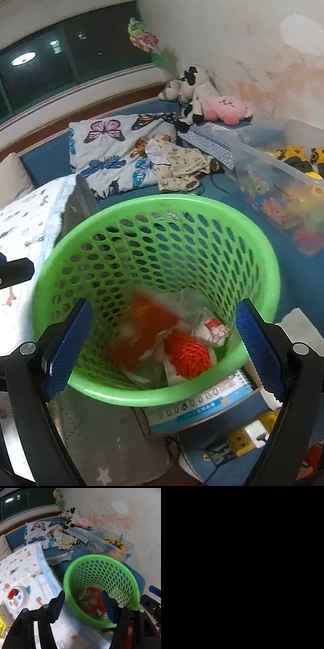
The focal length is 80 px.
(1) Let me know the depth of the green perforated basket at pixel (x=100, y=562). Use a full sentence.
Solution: The green perforated basket at pixel (x=100, y=562) sits 13 inches from the camera.
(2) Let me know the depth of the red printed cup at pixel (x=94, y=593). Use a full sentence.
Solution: The red printed cup at pixel (x=94, y=593) sits 15 inches from the camera.
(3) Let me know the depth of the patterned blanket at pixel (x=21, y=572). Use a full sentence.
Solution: The patterned blanket at pixel (x=21, y=572) sits 10 inches from the camera.
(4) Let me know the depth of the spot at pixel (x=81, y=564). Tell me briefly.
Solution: The spot at pixel (x=81, y=564) sits 11 inches from the camera.
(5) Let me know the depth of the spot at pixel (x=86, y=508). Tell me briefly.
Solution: The spot at pixel (x=86, y=508) sits 34 inches from the camera.
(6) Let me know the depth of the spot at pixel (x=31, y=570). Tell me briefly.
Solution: The spot at pixel (x=31, y=570) sits 10 inches from the camera.
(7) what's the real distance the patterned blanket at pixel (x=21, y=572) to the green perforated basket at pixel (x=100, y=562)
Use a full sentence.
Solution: The distance from the patterned blanket at pixel (x=21, y=572) to the green perforated basket at pixel (x=100, y=562) is 13 inches.
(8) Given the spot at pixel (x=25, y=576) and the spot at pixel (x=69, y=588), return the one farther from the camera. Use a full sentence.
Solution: As for the spot at pixel (x=25, y=576) and the spot at pixel (x=69, y=588), the farther away is the spot at pixel (x=25, y=576).
